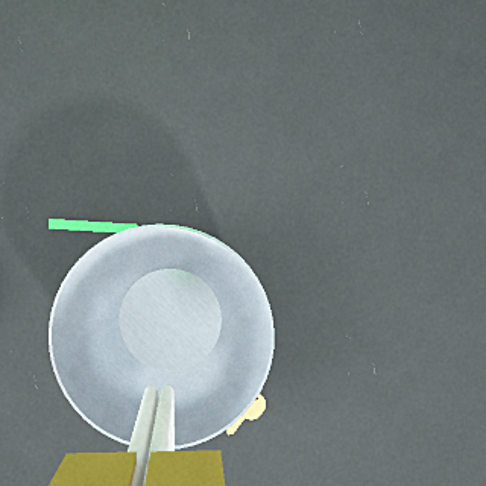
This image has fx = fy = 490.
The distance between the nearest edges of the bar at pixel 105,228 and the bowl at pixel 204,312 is 25 mm.
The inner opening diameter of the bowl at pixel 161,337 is 166 mm.
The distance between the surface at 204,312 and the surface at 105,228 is 121 mm.
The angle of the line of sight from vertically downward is 4 deg.
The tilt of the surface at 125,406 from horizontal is 70 deg.
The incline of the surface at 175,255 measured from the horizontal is 50 deg.
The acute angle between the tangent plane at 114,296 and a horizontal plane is 45 deg.
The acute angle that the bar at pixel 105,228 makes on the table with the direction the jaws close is 4 deg.
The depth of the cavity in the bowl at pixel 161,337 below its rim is 89 mm.
